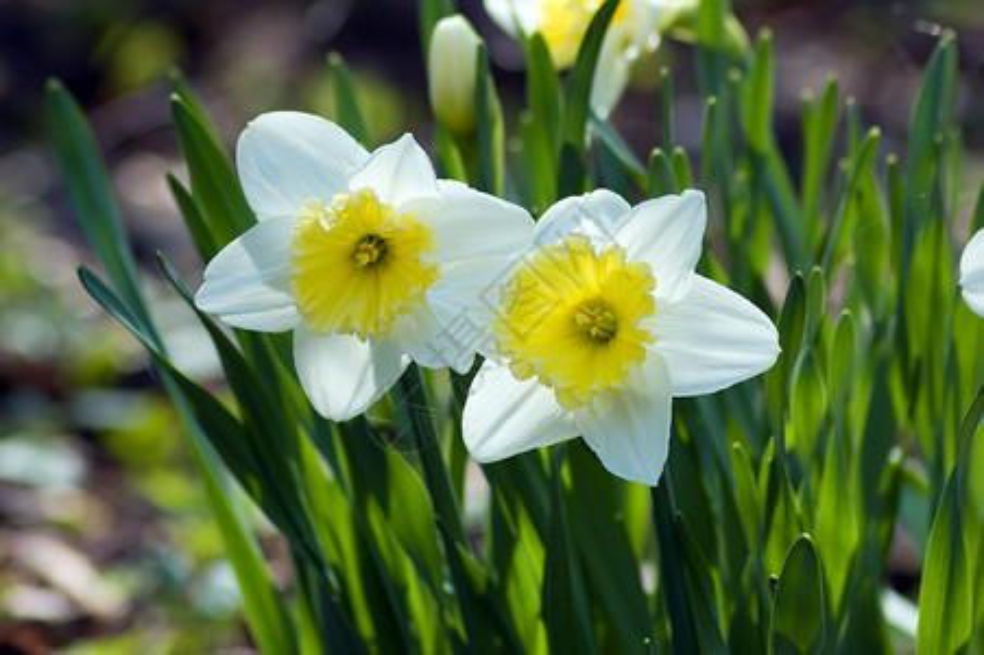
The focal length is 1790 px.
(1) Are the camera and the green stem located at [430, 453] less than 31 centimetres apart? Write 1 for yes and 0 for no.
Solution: 0
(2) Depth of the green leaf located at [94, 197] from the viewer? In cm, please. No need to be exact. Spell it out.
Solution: Sixty-three centimetres.
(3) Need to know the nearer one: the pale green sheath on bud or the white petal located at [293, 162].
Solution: The white petal.
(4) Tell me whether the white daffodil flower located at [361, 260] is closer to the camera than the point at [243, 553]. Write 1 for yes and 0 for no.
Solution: 1
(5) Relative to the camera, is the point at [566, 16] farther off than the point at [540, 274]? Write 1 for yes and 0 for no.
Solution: 1
